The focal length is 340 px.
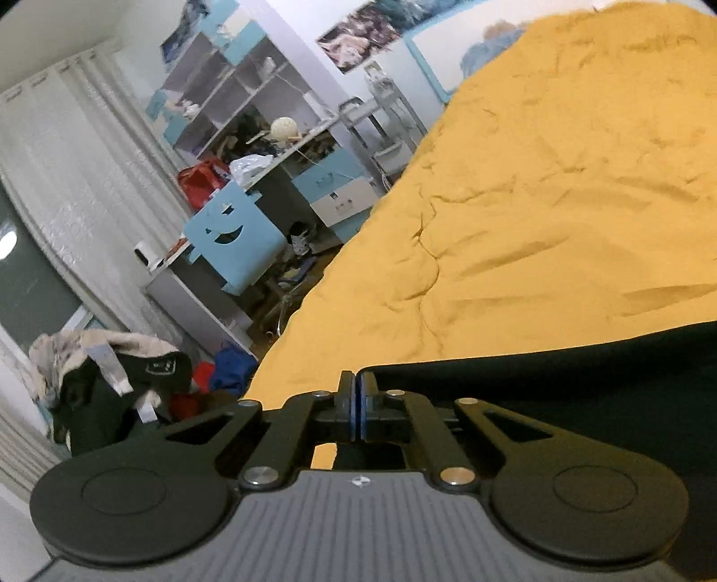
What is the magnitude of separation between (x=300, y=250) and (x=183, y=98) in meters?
1.360

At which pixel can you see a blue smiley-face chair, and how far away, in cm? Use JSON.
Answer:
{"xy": [233, 242], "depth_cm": 141.9}

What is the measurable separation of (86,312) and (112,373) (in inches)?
24.82

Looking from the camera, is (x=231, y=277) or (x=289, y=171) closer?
(x=231, y=277)

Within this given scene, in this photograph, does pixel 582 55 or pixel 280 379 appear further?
pixel 582 55

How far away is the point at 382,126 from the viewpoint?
1538mm

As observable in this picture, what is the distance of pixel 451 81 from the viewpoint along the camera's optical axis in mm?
1402

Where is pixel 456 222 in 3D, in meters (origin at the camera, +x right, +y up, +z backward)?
(0.120, 0.095, -0.394)

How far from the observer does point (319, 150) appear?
1.639m

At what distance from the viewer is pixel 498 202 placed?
382 mm

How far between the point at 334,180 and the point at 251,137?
0.893m

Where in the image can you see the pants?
(560, 381)

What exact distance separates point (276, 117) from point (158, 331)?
150.3cm

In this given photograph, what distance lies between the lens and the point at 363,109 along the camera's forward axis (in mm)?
1367

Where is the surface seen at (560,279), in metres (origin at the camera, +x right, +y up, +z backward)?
(0.177, 0.018, -0.255)

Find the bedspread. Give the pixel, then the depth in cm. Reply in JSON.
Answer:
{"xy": [560, 202], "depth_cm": 32.2}

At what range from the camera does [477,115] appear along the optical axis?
0.644 m

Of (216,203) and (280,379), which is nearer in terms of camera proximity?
(280,379)

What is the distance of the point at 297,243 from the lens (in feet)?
7.135

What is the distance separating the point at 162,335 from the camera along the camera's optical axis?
5.707ft
